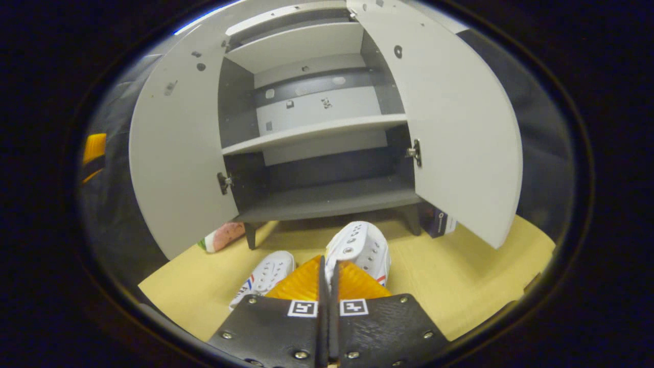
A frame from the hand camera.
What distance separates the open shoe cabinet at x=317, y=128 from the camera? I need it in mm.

324 mm or so.

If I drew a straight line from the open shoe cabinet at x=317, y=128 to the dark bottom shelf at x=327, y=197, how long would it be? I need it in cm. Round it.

Around 22 cm.

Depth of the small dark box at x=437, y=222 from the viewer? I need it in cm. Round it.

Close to 33 cm.

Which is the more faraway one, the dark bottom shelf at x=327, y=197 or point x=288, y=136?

That's the dark bottom shelf at x=327, y=197.

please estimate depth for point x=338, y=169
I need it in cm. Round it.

I'd estimate 63 cm.

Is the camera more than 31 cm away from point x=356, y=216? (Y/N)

Y

